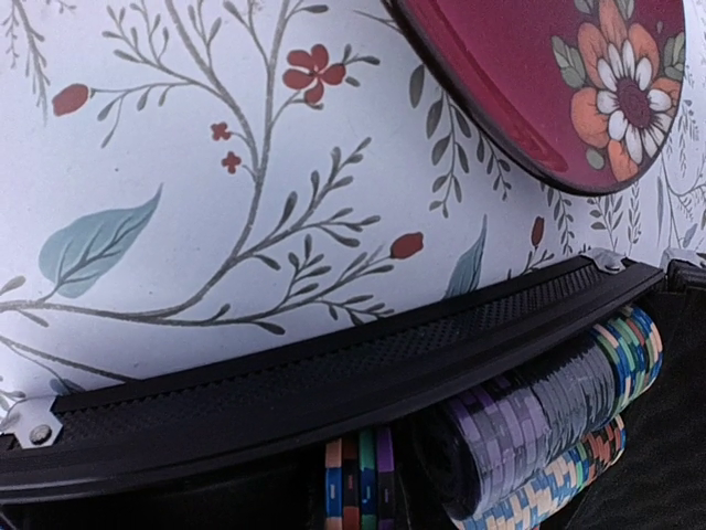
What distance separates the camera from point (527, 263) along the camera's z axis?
0.12 meters

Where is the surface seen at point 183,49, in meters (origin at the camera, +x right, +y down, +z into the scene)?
(-0.034, -0.042, 0.060)

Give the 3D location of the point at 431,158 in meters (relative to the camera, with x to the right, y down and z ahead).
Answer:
(0.019, -0.026, 0.089)

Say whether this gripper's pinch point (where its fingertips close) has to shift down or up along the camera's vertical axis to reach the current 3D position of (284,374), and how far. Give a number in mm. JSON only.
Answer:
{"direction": "up", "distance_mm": 28}

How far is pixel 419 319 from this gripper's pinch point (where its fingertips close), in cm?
4.1

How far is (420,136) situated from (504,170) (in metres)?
0.03

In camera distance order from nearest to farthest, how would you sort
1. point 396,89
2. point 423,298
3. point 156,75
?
point 156,75, point 396,89, point 423,298

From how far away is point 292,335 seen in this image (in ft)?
0.29

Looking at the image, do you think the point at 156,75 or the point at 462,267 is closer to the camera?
the point at 156,75

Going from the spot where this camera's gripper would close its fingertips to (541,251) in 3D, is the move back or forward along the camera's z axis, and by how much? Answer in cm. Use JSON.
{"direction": "forward", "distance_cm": 2.3}

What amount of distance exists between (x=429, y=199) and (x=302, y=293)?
0.128 feet

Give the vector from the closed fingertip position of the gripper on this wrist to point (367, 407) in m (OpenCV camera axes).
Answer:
(0.001, -0.025, -0.026)

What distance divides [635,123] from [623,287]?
60 millimetres

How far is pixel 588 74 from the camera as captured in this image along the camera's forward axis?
0.303ft

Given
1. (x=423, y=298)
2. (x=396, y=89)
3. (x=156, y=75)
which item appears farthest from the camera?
(x=423, y=298)

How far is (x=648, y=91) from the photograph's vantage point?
0.336 feet

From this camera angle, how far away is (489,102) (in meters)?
0.07

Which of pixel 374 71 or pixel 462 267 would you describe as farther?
pixel 462 267

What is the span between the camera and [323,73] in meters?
0.07

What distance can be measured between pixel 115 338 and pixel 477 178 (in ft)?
0.33

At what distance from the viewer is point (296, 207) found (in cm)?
8.0

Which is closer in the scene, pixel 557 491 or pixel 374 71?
pixel 374 71

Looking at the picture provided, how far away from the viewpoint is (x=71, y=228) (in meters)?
0.06

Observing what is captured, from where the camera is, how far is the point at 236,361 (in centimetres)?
8.3

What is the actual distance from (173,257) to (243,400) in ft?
0.11

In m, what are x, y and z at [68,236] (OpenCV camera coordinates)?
(-0.059, -0.005, 0.062)

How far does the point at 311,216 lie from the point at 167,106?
0.04m
